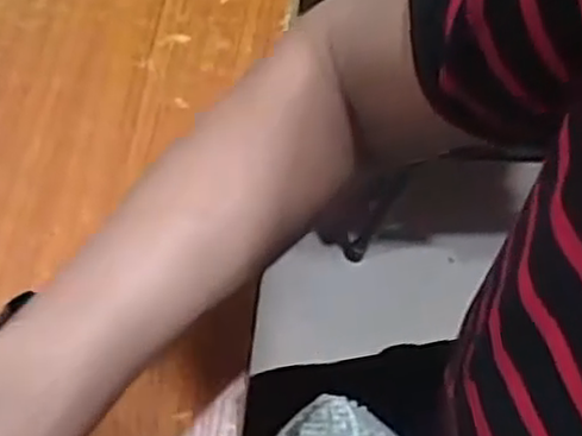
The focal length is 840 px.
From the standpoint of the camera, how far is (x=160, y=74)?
1.713 feet

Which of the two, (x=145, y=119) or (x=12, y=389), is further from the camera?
(x=145, y=119)

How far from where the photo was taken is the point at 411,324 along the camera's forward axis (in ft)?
3.68

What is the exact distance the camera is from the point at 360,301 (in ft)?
3.66

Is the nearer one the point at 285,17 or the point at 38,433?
the point at 38,433

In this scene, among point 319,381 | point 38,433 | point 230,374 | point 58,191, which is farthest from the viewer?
point 319,381

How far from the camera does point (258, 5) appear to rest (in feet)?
1.84

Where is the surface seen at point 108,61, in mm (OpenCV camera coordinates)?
(-114, -98, 524)

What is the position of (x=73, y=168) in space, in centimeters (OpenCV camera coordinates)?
(-12.7, -2.9, 48.5)

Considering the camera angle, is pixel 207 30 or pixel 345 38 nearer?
pixel 345 38

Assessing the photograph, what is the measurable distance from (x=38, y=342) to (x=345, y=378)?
0.31 metres

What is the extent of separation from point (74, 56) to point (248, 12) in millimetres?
118

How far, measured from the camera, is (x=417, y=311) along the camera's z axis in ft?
3.69

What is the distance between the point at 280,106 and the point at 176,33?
0.702ft

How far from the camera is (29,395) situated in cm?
28.8

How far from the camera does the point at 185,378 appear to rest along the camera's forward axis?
1.363 feet

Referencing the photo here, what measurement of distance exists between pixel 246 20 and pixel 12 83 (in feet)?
0.51

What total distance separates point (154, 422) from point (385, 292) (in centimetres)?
74.4

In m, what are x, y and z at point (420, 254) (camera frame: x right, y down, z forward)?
(0.175, 0.050, 1.142)

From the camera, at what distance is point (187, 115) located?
512 mm

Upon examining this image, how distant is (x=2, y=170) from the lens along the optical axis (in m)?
0.48

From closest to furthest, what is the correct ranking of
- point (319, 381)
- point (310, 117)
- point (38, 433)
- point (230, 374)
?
1. point (38, 433)
2. point (310, 117)
3. point (230, 374)
4. point (319, 381)

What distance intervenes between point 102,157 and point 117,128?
0.072 feet
